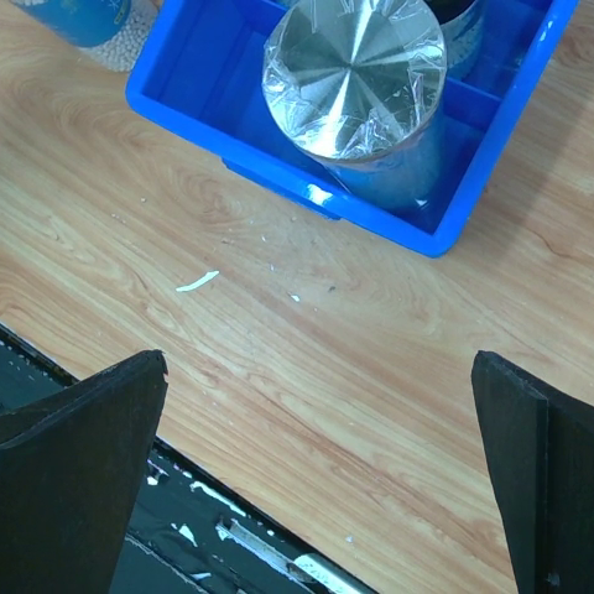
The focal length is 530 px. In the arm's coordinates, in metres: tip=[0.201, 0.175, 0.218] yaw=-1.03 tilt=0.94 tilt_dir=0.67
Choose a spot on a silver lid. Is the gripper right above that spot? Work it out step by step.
Silver lid: pixel (355, 50)
Going straight down, the gripper lands at: (384, 342)
Offset right in the image: about 0.006 m (measured in the arm's xy plane; from this camera angle, the point appears left of the landing spot)
Offset up in the image: about 0.111 m
Image right, in the arm's axes = (cos(yaw), sin(yaw)) = (cos(-1.03), sin(-1.03)) = (0.515, -0.857)
Image up, in the arm's axes = (-sin(yaw), cos(yaw)) = (0.857, 0.515)
Move = offset right * image right + offset up * image up = 0.006 * (0.515, -0.857) + 0.111 * (0.857, 0.515) = (0.098, 0.052) m
New position = tip + move = (0.201, 0.175) + (0.098, 0.052) = (0.299, 0.227) m
Length of the move = sqrt(0.098^2 + 0.052^2) = 0.111 m
Lined up (within 0.02 m)? 0.111 >= 0.02, so no
